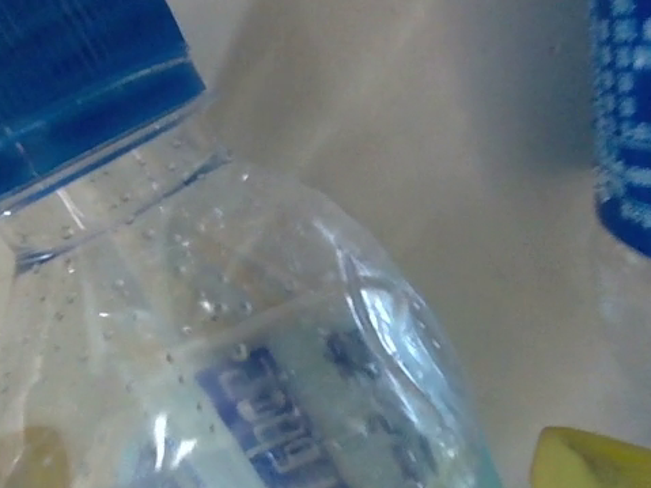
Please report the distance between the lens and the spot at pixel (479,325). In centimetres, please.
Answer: about 10.6 centimetres
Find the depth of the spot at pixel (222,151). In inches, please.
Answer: about 3.5 inches
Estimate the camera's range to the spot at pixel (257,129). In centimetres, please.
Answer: about 8.9 centimetres
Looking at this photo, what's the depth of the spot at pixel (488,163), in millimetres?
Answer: about 95 millimetres
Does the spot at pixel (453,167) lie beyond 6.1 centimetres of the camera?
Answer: yes
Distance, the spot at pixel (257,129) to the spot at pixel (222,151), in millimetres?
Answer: about 7 millimetres
